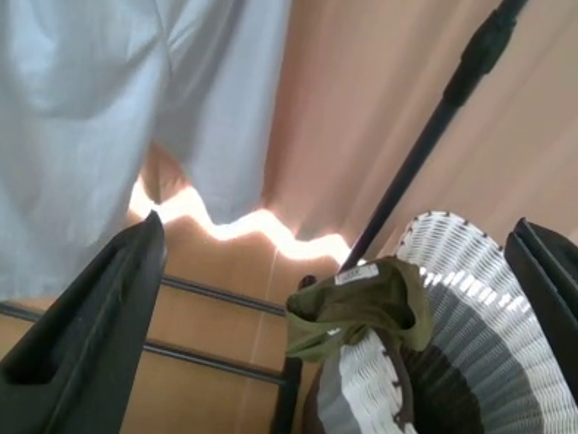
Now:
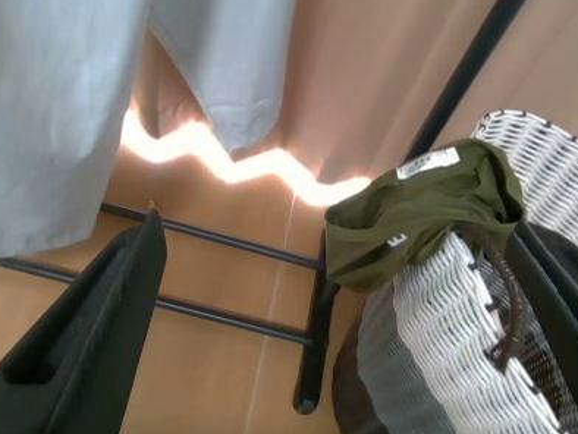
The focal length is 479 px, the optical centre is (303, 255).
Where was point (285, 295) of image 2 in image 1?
[265, 341]
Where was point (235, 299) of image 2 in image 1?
[222, 346]
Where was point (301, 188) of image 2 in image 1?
[282, 244]
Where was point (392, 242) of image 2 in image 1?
[330, 332]
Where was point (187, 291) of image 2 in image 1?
[181, 339]
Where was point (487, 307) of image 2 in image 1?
[394, 383]
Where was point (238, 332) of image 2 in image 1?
[224, 374]
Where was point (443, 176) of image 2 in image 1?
[367, 285]
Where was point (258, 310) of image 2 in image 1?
[242, 354]
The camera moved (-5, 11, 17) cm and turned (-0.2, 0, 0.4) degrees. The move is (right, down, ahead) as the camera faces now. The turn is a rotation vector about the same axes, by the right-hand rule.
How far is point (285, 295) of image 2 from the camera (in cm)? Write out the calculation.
Same point in image 1: (265, 341)
Lens distortion: small
With the camera's turn undone = (265, 341) rotated by (0.2, 0, -0.4) degrees = (266, 340)
Shift in y = 340 - 295 = 45 px
Pixels from centre = 340 - 255 = 85 px
Depth = (focal length · move down - pixels from centre · move ahead) / shift = (479 · 11 - 85 · 17) / 45 = (5269 - 1445) / 45 = 3824 / 45 = 85.0 cm
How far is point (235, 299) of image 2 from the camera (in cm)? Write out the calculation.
Same point in image 1: (222, 346)
Lens distortion: small
With the camera's turn undone = (222, 346) rotated by (0.2, 0, -0.4) degrees = (223, 345)
Shift in y = 345 - 299 = 46 px
Pixels from centre = 345 - 255 = 90 px
Depth = (focal length · move down - pixels from centre · move ahead) / shift = (479 · 11 - 90 · 17) / 46 = (5269 - 1530) / 46 = 3739 / 46 = 81.3 cm
